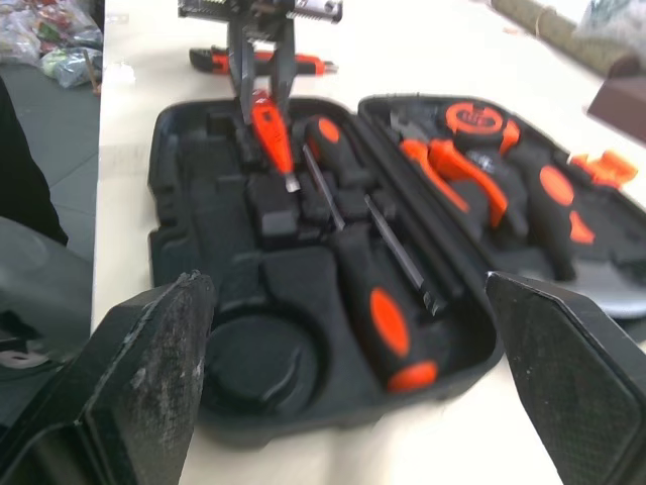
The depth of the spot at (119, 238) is 22 centimeters.
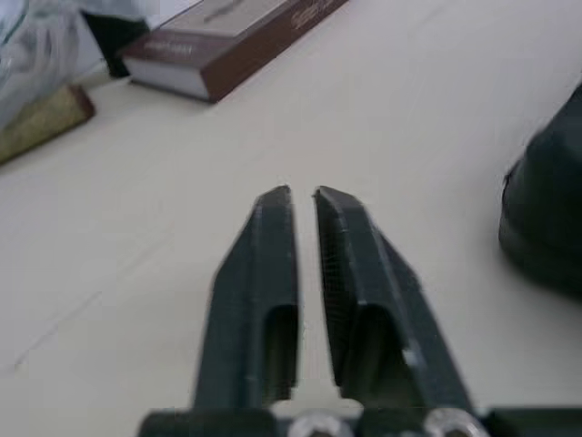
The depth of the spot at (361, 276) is 6 centimeters.
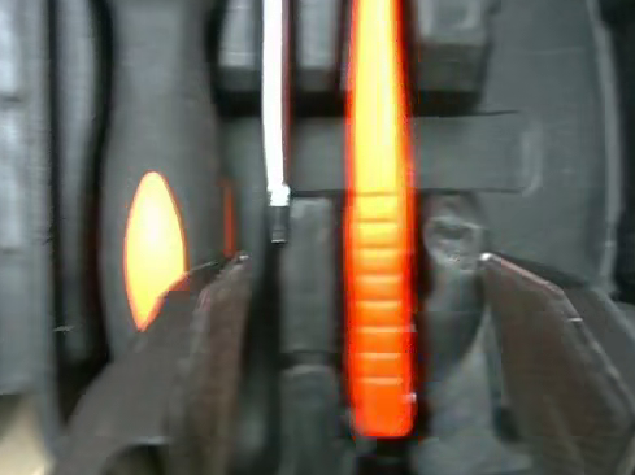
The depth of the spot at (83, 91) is 10 centimeters.
